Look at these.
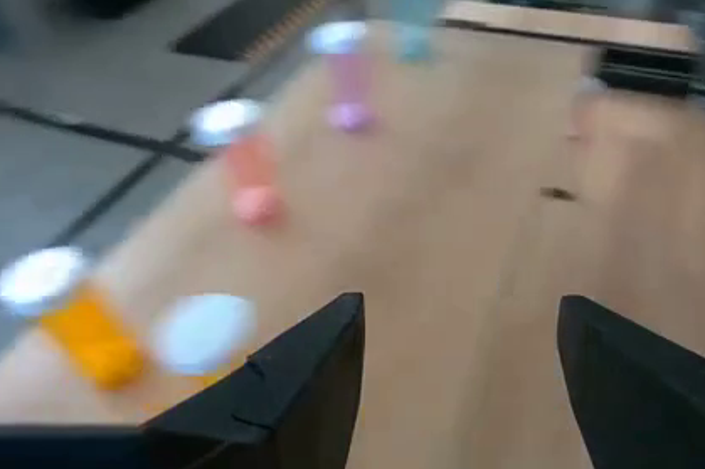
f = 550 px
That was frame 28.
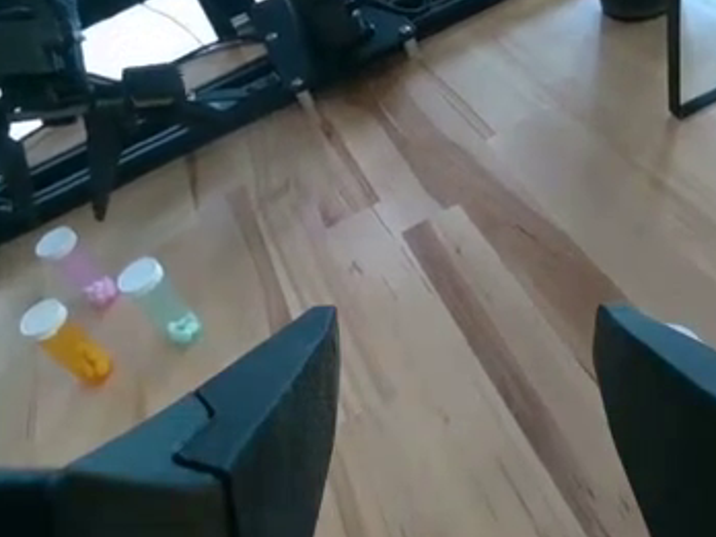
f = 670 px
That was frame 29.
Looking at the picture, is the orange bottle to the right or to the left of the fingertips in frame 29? left
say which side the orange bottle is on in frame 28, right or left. left
